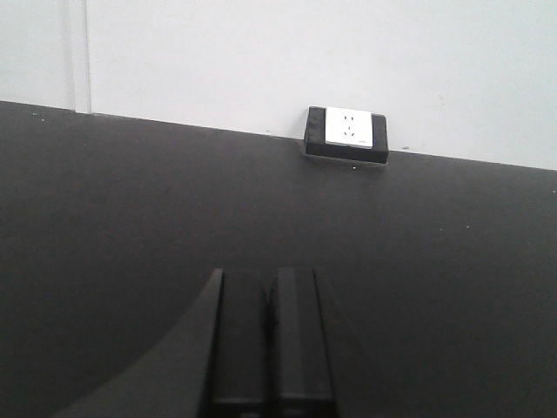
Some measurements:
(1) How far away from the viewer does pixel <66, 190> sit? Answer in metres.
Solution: 0.542
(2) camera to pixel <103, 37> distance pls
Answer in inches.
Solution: 31.2
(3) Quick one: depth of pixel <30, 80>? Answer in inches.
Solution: 32.8
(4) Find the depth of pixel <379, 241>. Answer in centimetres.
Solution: 51.6
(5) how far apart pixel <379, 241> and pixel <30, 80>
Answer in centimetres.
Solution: 71.9
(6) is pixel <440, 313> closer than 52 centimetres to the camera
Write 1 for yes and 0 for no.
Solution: 1
